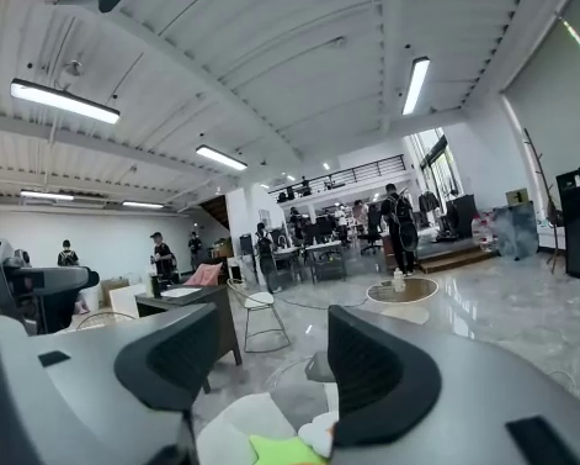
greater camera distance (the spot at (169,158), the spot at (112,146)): the spot at (169,158)
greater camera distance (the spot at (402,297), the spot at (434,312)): the spot at (434,312)
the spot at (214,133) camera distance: 8.3 ft
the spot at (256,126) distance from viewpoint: 7.8 ft
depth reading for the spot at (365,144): 11.6 ft
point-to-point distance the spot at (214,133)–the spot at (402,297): 10.3 ft
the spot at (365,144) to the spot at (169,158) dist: 12.8 ft
